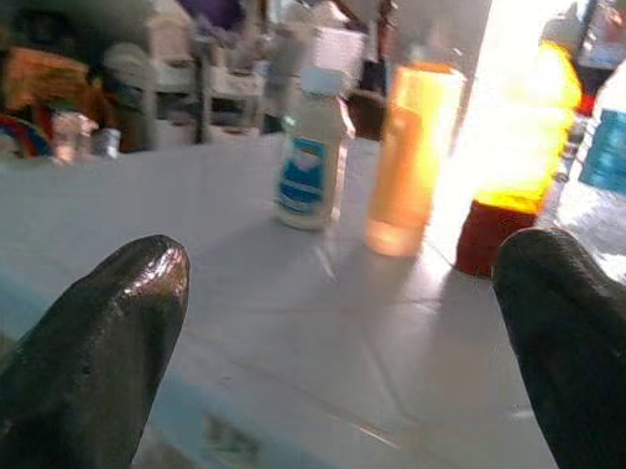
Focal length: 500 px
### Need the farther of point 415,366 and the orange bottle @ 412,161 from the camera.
the orange bottle @ 412,161

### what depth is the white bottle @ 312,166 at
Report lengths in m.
about 0.423 m

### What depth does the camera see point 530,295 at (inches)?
about 3.4 in

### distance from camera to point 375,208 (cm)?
about 41.8 cm

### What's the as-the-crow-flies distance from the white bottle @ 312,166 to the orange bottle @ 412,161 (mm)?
about 83 mm

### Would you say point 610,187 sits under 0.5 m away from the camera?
yes

